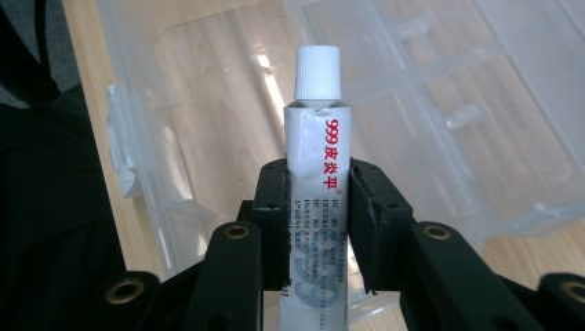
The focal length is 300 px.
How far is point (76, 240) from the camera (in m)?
0.263
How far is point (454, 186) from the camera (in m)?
0.294
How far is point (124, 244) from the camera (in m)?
0.263
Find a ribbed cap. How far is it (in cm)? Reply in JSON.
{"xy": [318, 58], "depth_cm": 9.6}
